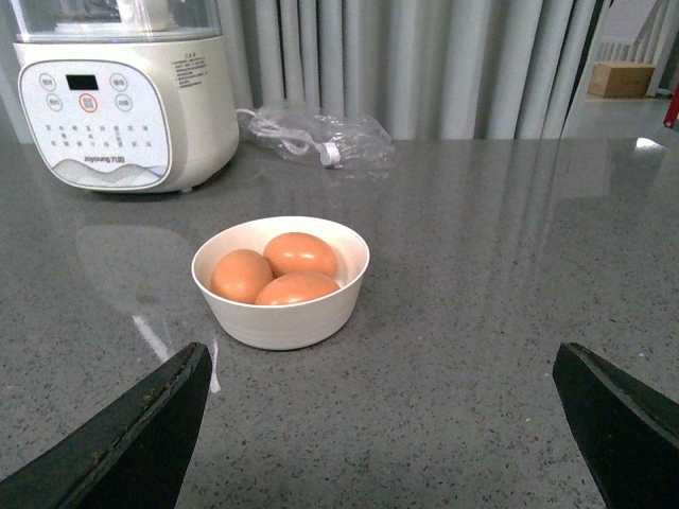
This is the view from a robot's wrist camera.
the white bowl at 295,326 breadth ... 10.3 cm
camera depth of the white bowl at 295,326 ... 24.8 cm
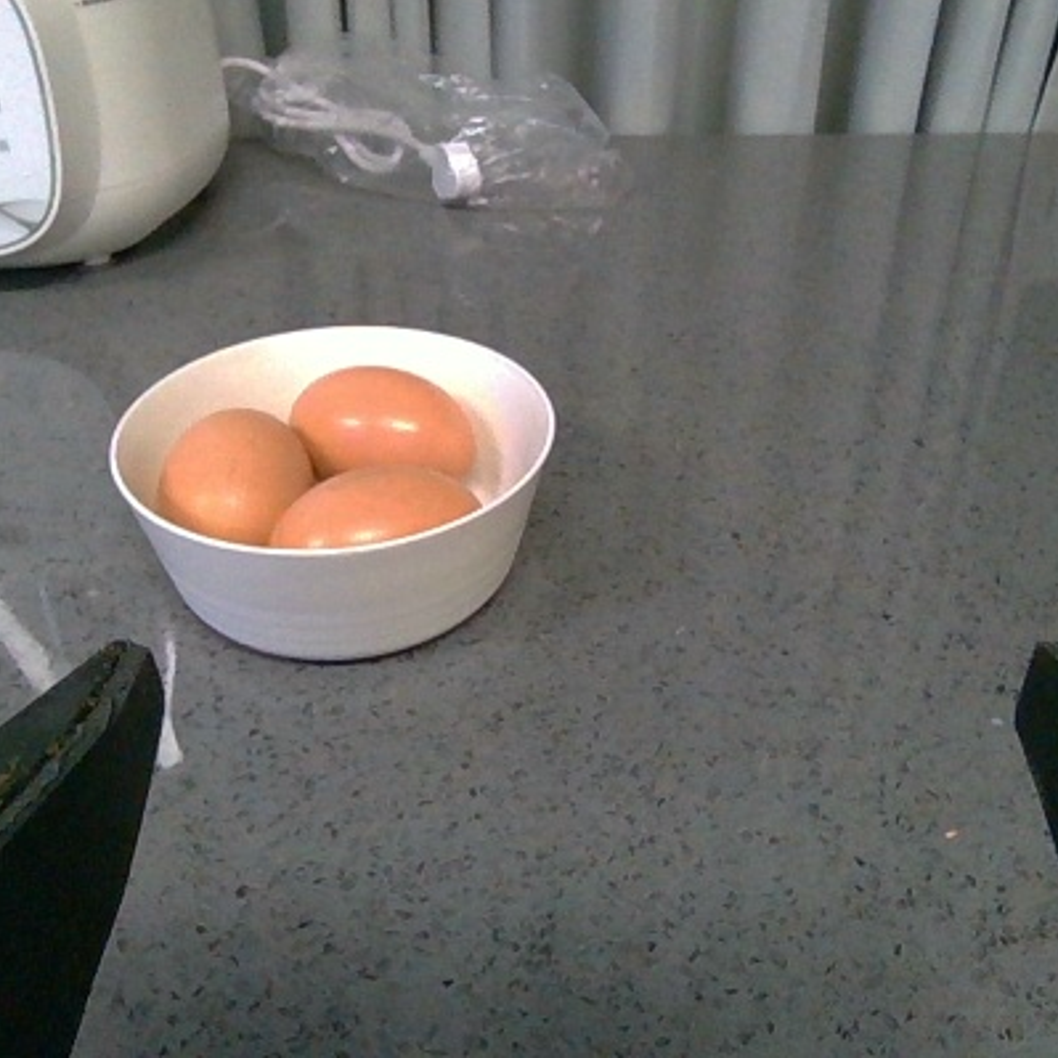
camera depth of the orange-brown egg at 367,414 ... 30.2 cm
